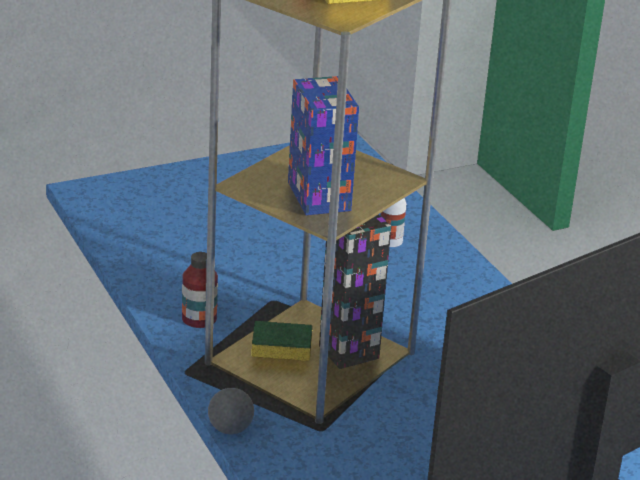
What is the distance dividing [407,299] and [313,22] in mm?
714

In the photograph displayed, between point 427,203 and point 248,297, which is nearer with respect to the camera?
point 427,203

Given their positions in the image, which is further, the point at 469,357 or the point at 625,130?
the point at 625,130

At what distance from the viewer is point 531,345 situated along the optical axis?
6.177 feet

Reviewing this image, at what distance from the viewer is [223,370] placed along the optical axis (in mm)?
2411

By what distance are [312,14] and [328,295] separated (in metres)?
0.400

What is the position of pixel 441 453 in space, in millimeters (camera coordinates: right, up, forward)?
(144, -253, 1868)

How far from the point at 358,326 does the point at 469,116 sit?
96.25 inches

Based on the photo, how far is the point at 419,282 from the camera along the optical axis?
240.5cm

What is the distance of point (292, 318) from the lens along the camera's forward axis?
2535mm

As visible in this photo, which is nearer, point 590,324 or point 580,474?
point 590,324

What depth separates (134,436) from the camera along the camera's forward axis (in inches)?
143.10

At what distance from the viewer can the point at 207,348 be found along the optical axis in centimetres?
240.6

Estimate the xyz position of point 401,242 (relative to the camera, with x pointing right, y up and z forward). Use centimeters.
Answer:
(14.2, -0.4, 276.0)

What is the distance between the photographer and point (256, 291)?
8.554 ft

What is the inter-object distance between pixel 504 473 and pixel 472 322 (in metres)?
0.277

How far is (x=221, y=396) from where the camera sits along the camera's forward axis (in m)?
2.252
